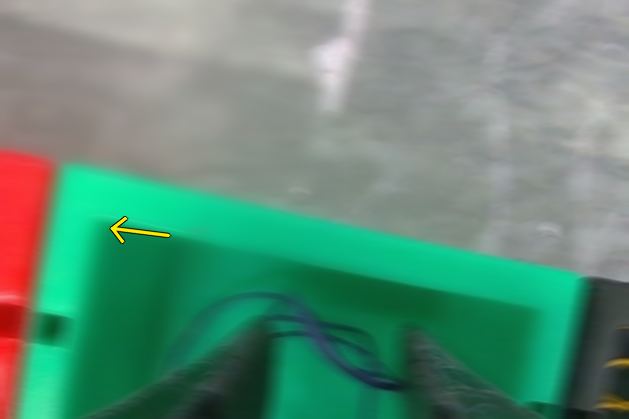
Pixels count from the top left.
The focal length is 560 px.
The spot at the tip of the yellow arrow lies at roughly 5 inches from the camera.
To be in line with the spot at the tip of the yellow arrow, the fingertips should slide 2 inches left.
